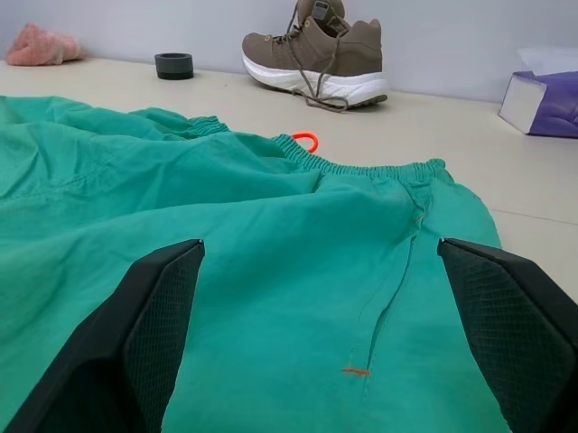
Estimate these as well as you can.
Is the surface at (280, 403) set back farther from the camera than the surface at (277, 61)? Answer yes or no. No
Depth of the surface at (330, 299) minus depth of the surface at (533, 369), in millimeters? Just the number. 110
Would the surface at (269, 69) be farther from the viewpoint than the surface at (384, 376)? Answer yes or no. Yes
I'd like the distance from the camera to the surface at (279, 83). Use millimeters. Just the number. 538
what is distance between the surface at (533, 369) and the surface at (280, 403)
Use millimeters. Just the number. 89
